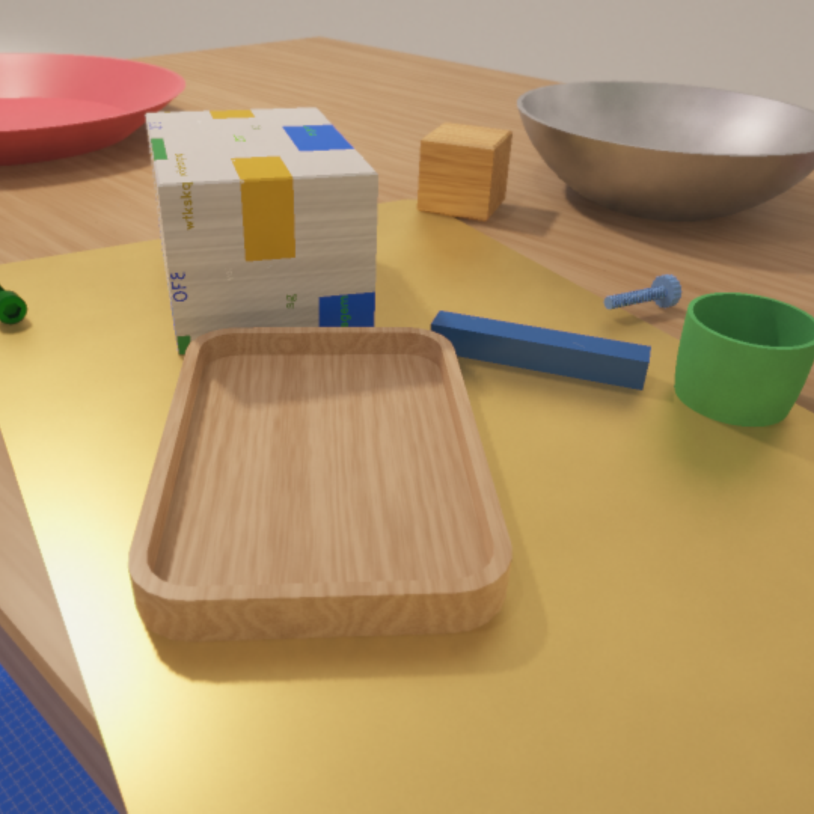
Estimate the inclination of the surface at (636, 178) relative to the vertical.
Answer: ~34°
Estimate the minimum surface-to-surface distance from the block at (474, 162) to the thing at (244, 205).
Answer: ~7.3 centimeters
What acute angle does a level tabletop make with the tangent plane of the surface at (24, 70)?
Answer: ~37°
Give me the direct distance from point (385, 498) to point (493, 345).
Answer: ~10.0 centimeters
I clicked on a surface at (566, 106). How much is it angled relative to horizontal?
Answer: ~60°
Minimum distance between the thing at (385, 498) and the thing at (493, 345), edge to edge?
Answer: ~0.9 centimeters
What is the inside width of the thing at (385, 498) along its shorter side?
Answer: ~8.7 centimeters
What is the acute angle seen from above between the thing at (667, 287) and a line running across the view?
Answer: ~27°
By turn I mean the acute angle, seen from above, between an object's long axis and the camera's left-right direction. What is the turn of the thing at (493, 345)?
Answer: ~17°
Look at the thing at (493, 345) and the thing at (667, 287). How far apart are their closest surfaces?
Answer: ~4.2 centimeters
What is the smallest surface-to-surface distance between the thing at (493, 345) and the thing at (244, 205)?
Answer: ~2.4 centimeters
